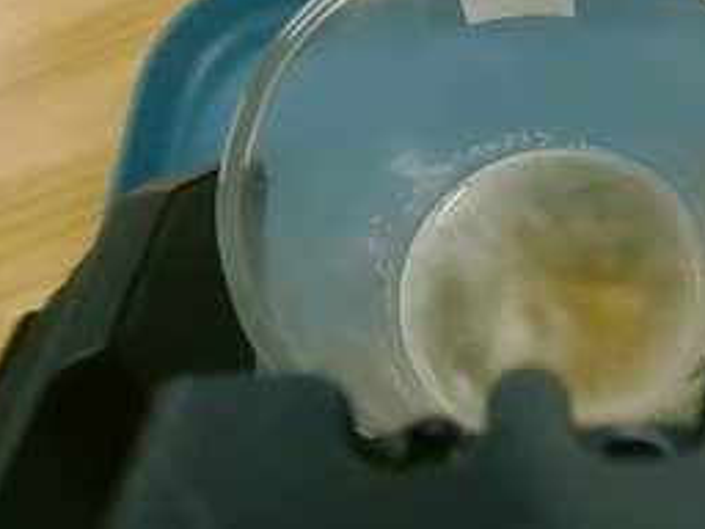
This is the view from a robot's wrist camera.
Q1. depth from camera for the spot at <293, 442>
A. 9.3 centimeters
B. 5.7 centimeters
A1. B. 5.7 centimeters

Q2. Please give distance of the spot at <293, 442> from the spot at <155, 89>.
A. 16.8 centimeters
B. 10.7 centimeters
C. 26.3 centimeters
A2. A. 16.8 centimeters

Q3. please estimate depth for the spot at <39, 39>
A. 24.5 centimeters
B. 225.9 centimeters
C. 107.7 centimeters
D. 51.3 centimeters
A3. A. 24.5 centimeters

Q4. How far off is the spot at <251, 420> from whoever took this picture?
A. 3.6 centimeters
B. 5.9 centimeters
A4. B. 5.9 centimeters

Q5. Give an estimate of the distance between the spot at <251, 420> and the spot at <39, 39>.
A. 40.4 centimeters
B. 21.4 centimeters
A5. B. 21.4 centimeters

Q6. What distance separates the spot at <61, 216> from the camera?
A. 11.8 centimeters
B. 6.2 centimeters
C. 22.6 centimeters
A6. C. 22.6 centimeters

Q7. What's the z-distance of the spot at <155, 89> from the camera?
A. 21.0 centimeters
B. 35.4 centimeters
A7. A. 21.0 centimeters

